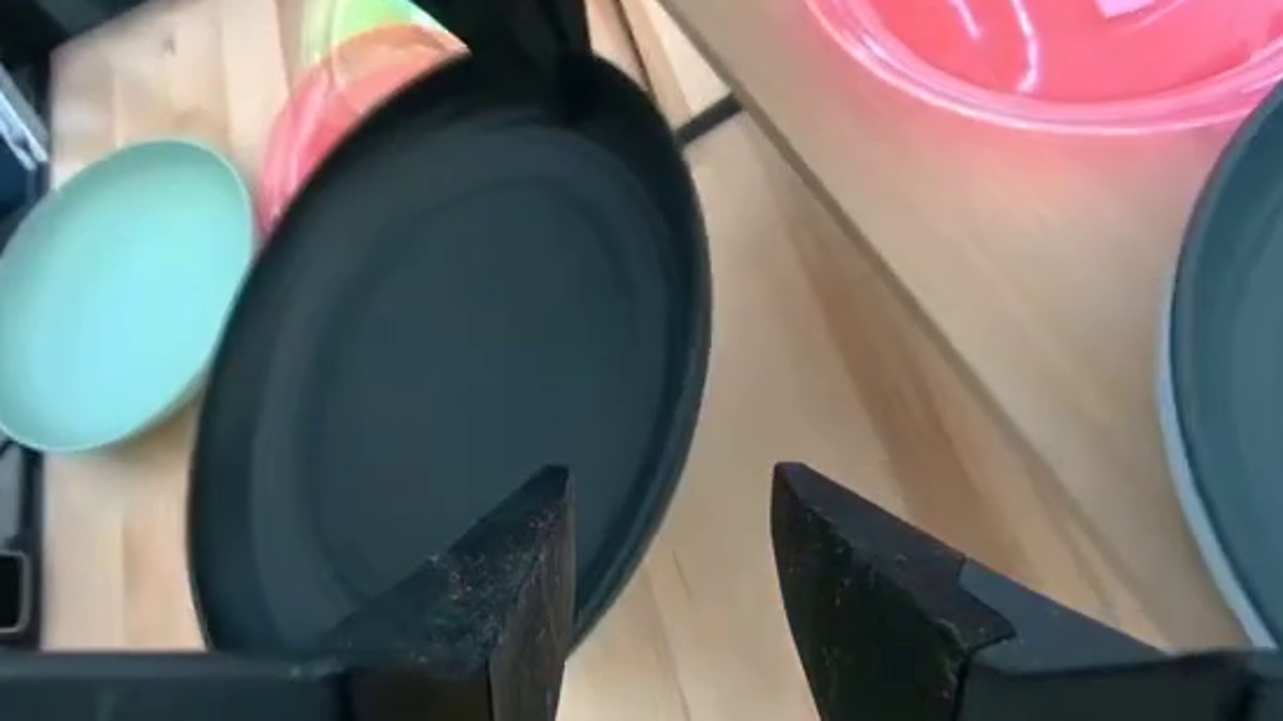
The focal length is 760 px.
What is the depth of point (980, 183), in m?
0.19
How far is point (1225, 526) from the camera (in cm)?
13.9
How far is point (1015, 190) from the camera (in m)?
0.19
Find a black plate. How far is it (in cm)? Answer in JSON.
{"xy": [467, 337], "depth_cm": 22.2}
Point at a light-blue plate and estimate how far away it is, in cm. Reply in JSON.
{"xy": [120, 271], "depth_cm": 47.3}
